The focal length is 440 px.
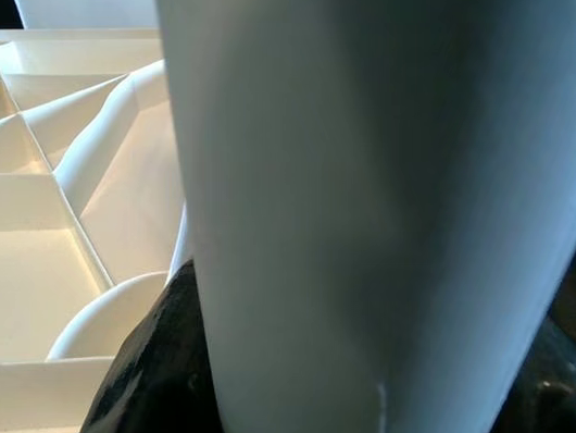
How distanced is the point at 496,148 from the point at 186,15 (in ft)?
0.115

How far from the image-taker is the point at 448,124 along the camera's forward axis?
0.042m

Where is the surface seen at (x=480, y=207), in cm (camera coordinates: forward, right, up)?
(4.7, 2.1, 0.1)

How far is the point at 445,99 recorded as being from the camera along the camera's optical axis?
4.1 cm

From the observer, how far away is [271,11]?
0.133ft

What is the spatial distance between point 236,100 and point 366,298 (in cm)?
2.7

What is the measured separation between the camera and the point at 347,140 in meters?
0.044

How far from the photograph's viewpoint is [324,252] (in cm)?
5.0

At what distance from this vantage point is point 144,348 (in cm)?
6.3

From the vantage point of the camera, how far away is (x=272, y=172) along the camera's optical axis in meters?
0.048

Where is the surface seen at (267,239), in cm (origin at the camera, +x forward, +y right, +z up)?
(5.2, -0.2, -0.3)

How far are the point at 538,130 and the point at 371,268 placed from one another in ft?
0.074

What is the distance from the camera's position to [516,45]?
0.129 feet

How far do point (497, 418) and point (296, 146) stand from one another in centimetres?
4.7

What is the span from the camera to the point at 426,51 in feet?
0.129

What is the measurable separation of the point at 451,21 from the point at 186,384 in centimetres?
5.2

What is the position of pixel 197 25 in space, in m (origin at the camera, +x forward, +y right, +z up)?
(0.046, -0.010, 0.020)
